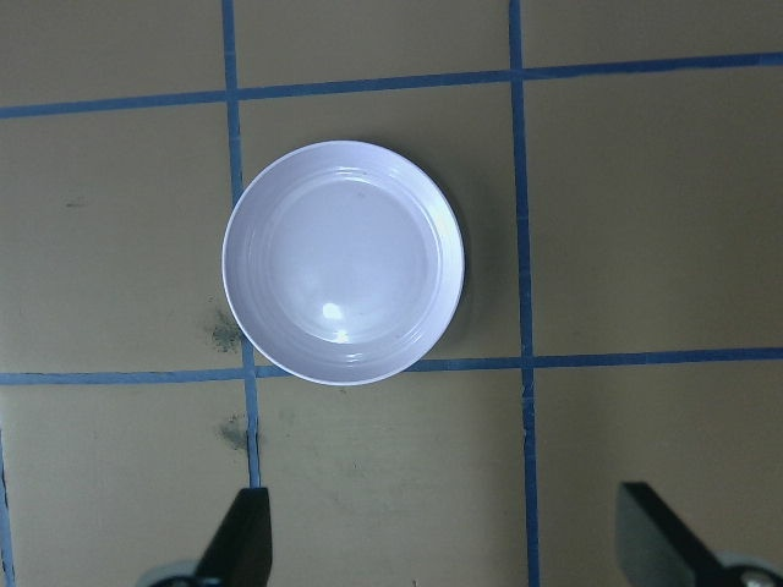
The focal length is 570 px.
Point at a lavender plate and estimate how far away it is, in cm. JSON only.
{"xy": [344, 259], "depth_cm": 48.1}
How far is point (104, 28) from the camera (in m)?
0.49
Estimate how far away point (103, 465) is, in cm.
51.1
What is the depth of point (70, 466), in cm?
51.3
